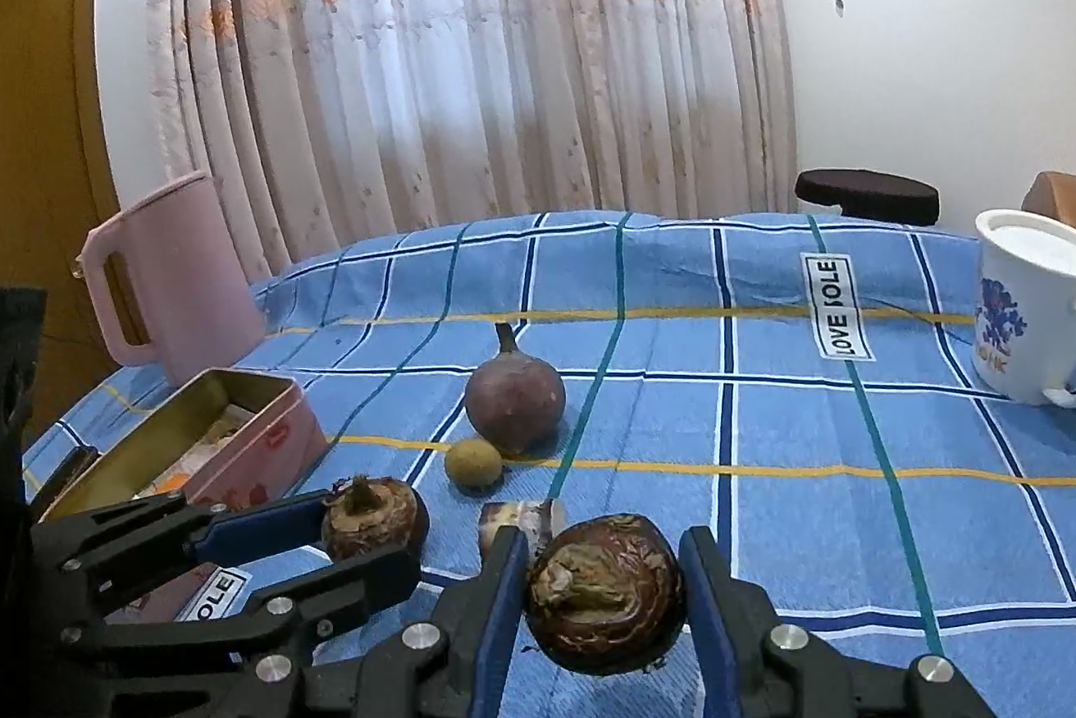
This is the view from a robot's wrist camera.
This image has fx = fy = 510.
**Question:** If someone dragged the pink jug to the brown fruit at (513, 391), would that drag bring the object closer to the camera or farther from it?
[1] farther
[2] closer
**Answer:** [2]

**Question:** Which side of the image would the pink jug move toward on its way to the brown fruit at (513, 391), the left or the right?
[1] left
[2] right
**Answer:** [2]

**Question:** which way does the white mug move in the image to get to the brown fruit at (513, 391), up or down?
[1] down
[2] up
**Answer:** [1]

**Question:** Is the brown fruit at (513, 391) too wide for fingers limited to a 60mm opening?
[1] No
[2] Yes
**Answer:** [1]

